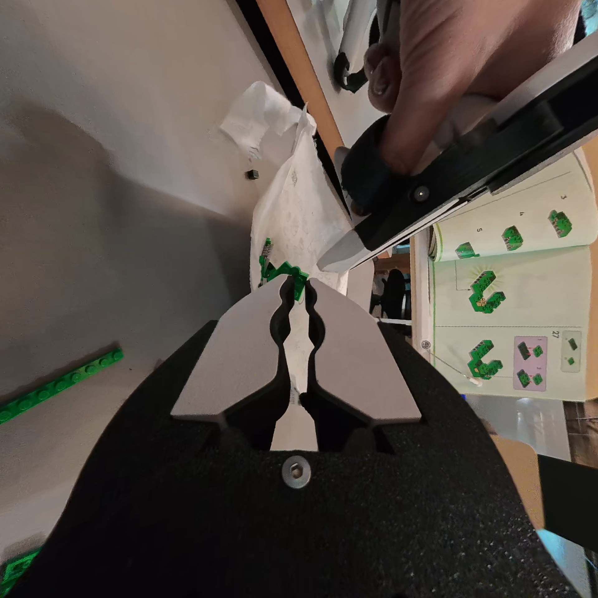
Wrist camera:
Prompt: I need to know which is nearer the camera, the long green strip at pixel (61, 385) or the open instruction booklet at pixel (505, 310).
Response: long green strip

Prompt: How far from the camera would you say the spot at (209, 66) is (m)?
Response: 0.248

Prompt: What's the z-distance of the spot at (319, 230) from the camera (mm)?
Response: 179

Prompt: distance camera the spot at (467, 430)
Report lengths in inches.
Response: 2.4

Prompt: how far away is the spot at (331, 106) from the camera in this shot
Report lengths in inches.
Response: 14.6

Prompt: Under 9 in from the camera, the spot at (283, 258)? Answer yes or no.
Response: yes

